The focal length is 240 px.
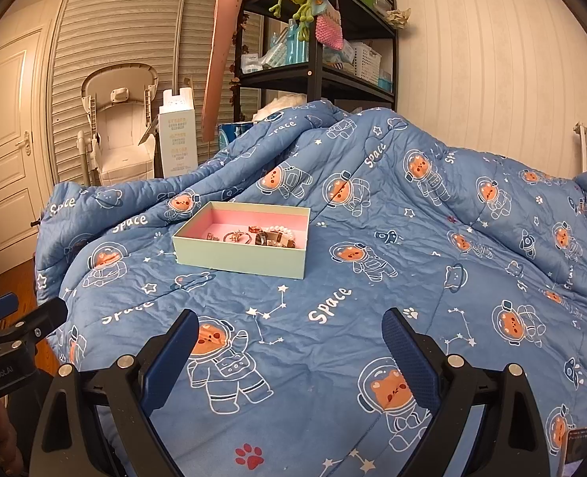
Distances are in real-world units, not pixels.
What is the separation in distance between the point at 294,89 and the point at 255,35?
1.128 m

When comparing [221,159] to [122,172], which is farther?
[122,172]

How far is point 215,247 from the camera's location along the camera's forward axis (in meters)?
0.331

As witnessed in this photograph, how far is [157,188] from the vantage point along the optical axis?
1.445ft

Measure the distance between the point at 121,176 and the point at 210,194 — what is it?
37.12 inches

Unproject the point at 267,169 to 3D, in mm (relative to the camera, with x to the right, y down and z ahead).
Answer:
(-62, -164, 564)

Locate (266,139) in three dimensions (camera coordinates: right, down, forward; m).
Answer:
(-0.063, -0.232, 0.537)

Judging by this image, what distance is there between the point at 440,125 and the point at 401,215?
1.035 m

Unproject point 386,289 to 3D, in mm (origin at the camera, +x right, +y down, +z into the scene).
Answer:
(130, 71, 318)

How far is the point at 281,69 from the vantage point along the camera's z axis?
2.578 feet

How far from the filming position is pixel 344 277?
0.342 meters

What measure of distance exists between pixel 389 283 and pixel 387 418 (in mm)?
202

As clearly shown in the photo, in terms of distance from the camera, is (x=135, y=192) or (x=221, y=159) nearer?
(x=135, y=192)

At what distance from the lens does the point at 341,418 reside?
16.0cm

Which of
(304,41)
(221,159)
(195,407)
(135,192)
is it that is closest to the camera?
(195,407)

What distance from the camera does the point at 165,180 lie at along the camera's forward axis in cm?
47.7

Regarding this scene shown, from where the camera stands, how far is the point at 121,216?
38.8cm

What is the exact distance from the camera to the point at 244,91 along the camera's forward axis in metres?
1.680

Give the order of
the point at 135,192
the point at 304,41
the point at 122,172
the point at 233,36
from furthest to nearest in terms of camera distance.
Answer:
the point at 122,172, the point at 233,36, the point at 304,41, the point at 135,192

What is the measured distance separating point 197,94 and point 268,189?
55.37 inches

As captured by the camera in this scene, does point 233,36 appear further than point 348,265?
Yes

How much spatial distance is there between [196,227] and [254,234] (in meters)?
0.108

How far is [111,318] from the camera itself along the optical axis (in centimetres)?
22.3
